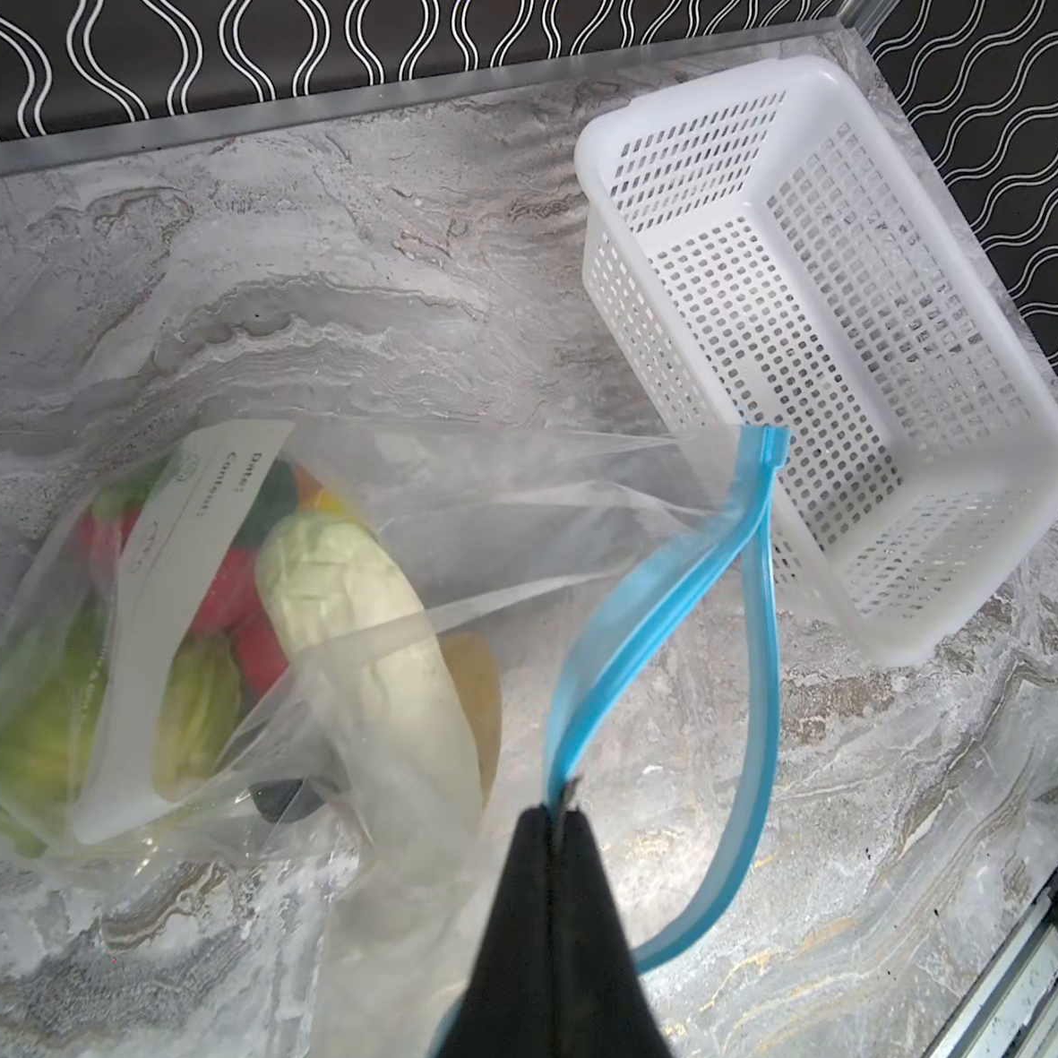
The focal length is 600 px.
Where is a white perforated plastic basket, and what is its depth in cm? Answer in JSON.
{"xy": [793, 300], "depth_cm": 51.5}
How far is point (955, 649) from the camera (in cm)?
48.7
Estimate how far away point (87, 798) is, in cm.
21.3
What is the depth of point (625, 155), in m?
0.382
